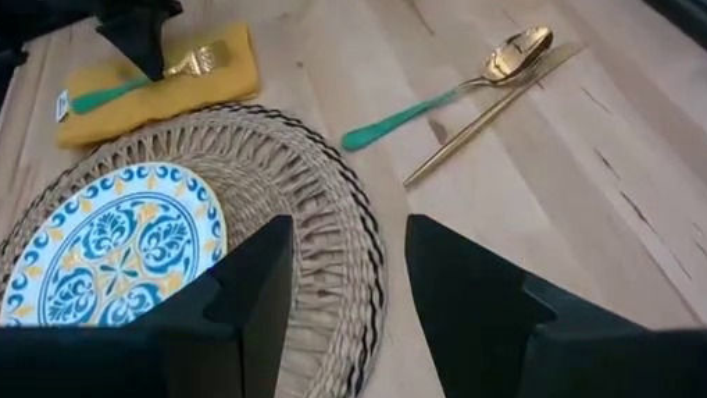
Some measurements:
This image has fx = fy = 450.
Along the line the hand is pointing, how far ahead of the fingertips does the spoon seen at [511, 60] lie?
Around 299 mm.
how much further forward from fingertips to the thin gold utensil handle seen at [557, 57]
Around 306 mm.
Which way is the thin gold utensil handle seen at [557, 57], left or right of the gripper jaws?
Right.
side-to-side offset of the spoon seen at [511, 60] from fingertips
Right 167 mm.
